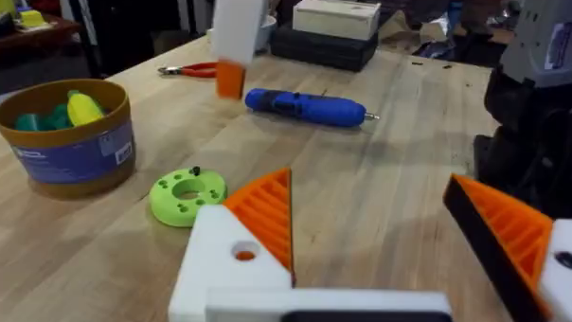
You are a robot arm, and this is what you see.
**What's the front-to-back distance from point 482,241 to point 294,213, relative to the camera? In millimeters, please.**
242 millimeters

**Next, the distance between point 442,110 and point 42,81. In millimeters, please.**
3146 millimeters

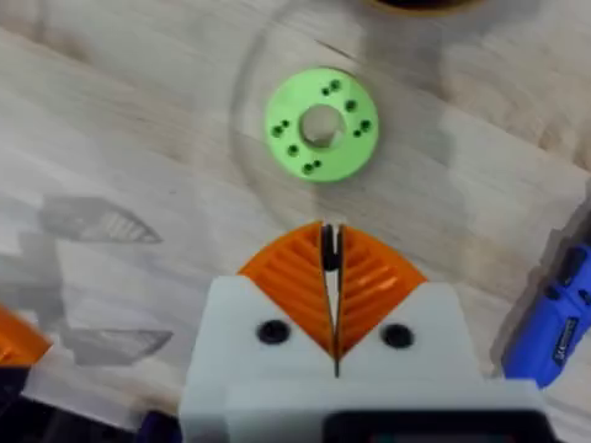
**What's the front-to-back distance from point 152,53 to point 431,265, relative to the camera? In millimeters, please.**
55 millimeters

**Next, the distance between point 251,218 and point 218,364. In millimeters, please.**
278 millimeters

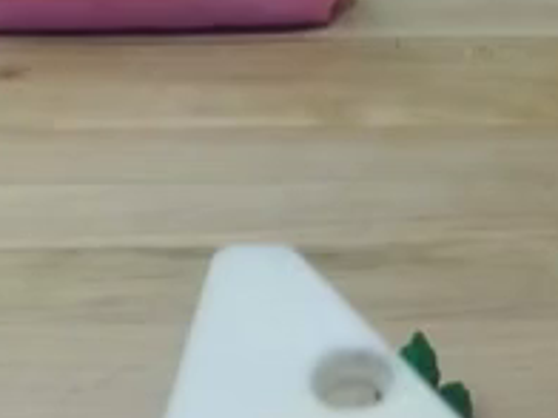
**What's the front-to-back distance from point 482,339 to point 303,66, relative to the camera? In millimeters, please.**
180 millimeters

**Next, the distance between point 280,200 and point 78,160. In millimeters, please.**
113 millimeters

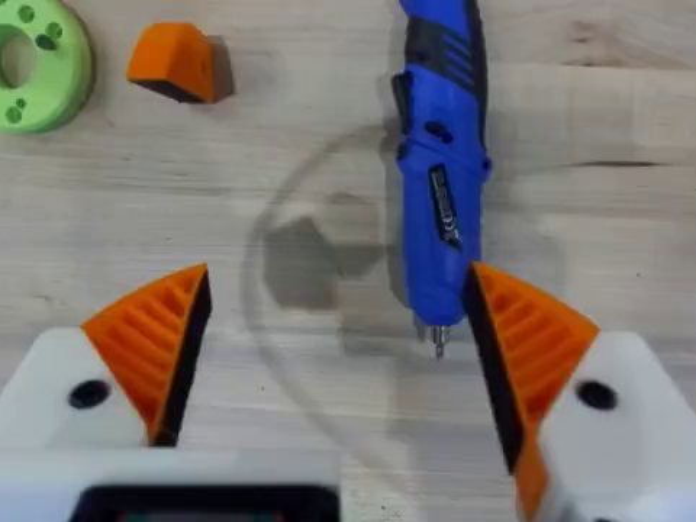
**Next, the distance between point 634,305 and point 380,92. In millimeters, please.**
216 millimeters

